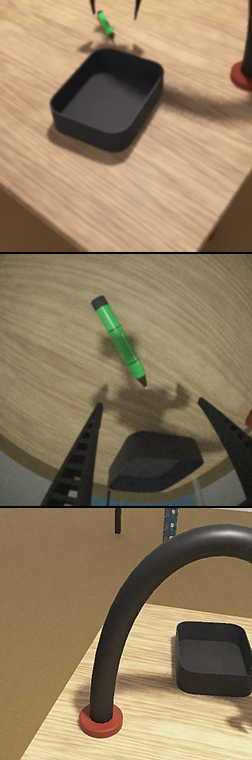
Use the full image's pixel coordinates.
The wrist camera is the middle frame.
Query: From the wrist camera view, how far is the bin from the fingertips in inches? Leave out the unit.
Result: 12.0
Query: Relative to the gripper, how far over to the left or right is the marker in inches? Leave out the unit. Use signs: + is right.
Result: -1.3
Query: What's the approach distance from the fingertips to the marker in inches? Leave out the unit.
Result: 2.1
